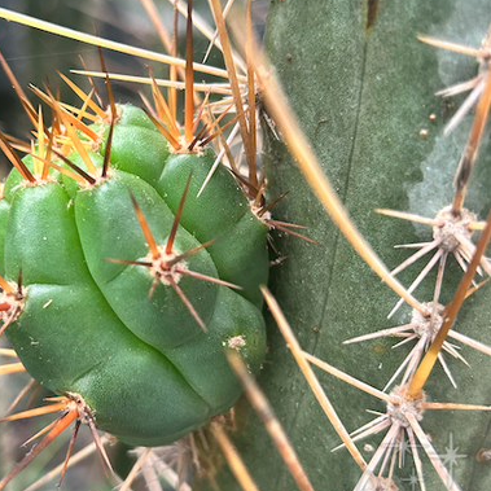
the green cactus segment at [123, 298] distance from viewpoint (inches) = 5
